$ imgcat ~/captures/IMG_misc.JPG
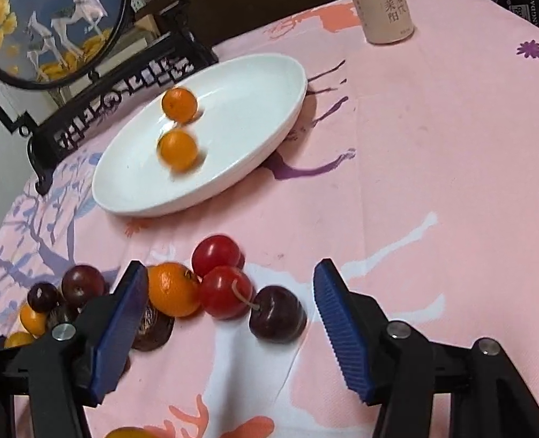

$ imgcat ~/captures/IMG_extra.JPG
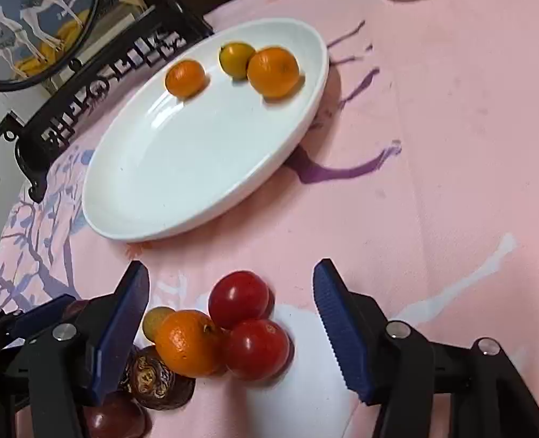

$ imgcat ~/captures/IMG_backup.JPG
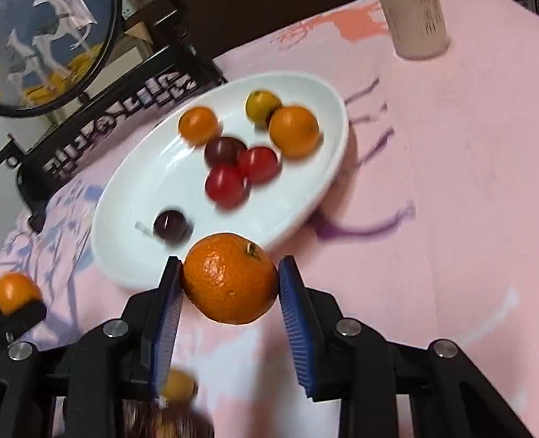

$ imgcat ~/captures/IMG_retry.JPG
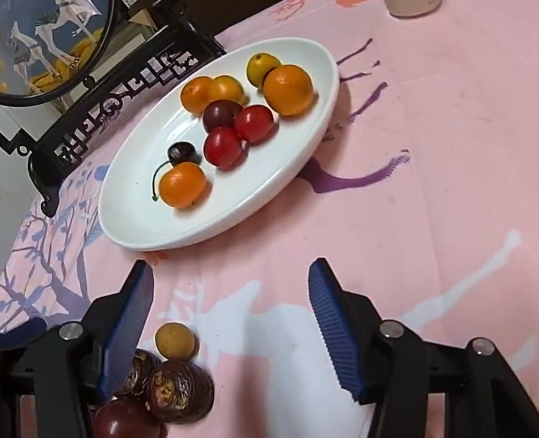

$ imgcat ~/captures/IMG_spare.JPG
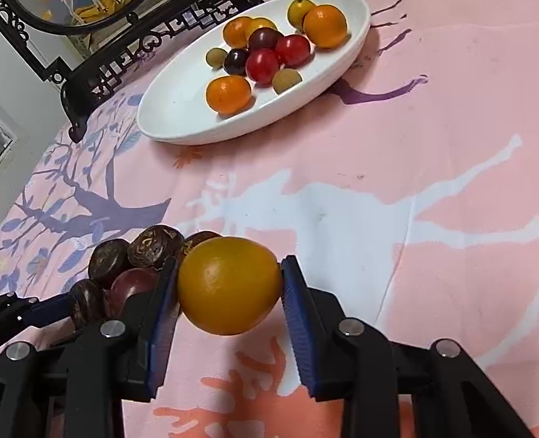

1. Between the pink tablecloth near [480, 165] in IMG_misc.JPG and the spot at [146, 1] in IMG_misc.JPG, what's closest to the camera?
pink tablecloth near [480, 165] in IMG_misc.JPG
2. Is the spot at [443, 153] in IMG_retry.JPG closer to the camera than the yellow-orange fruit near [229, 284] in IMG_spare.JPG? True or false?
false
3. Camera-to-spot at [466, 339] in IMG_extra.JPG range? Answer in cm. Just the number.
11.6
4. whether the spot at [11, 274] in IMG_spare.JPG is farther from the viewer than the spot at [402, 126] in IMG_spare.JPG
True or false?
true
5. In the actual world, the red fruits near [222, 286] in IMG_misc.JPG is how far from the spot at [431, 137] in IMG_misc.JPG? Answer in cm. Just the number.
17.6
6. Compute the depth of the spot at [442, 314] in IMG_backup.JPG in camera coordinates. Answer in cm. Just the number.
15.0
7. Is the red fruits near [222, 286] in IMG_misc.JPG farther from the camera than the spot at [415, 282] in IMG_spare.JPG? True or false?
true
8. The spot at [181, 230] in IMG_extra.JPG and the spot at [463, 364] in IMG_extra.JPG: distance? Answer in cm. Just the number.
16.9
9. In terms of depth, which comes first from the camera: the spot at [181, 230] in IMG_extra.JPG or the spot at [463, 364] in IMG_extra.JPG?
spot at [463, 364] in IMG_extra.JPG
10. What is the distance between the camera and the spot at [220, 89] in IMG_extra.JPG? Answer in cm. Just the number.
31.2
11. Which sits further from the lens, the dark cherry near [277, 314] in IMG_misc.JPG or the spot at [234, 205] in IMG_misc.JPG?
spot at [234, 205] in IMG_misc.JPG
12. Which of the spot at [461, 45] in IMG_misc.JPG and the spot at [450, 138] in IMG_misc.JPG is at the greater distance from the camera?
spot at [461, 45] in IMG_misc.JPG
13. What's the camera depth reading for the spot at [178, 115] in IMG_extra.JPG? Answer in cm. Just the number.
32.5
